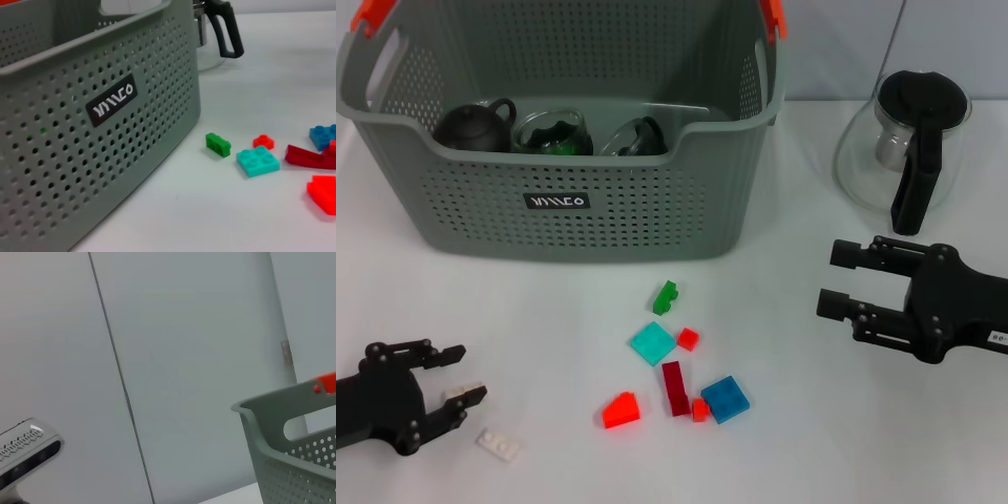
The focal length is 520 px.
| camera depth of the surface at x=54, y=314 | 0.825 metres |
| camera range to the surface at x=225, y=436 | 0.908 metres |
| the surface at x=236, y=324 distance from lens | 0.902 metres |
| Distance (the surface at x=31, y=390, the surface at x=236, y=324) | 0.360 metres |
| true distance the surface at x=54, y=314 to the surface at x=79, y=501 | 0.301 metres |
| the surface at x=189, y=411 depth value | 0.890 metres |
